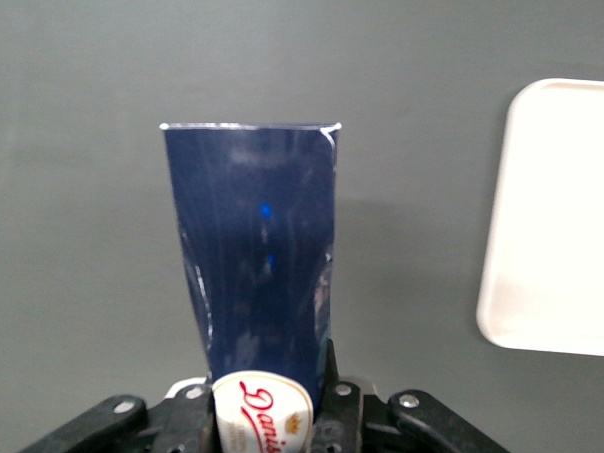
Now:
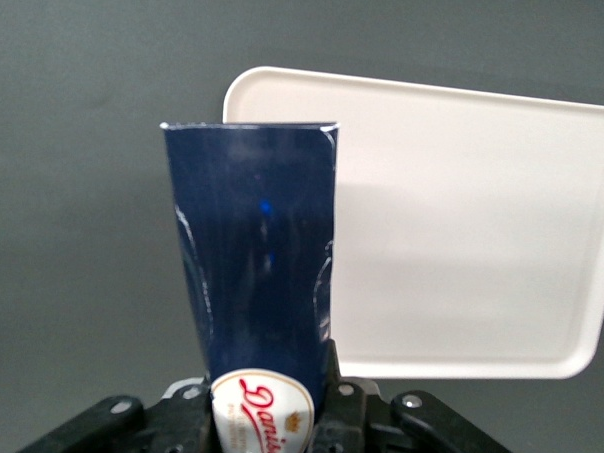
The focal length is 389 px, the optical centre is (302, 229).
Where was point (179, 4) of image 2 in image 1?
[497, 30]
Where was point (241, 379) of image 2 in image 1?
moved
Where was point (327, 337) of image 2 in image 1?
on the gripper
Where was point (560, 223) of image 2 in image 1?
out of view
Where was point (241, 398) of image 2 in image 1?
moved
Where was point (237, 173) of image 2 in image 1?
moved
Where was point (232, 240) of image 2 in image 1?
moved
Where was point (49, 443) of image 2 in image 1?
on the gripper
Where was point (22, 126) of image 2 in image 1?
[358, 136]
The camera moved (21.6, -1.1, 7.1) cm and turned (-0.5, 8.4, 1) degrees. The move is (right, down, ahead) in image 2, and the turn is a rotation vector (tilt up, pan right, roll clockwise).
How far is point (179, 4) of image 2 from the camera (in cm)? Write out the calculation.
In image 1: (497, 30)
Lens distortion: small
Without the rotation = (497, 30) rotated by (0.5, -8.4, -1) degrees = (427, 35)
Shift in x = 427 - 179 = 248 px
Pixels from centre = 427 - 302 = 125 px
Depth = (focal length * move right - pixels from centre * move ahead) / shift = (389 * 21.6 - 125 * 7.1) / 248 = (8402.4 - 887.5) / 248 = 7514.9 / 248 = 30.3 cm
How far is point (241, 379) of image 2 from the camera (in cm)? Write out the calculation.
In image 1: it moved, so can't triangulate
Depth by eye ≈ 10.3 cm
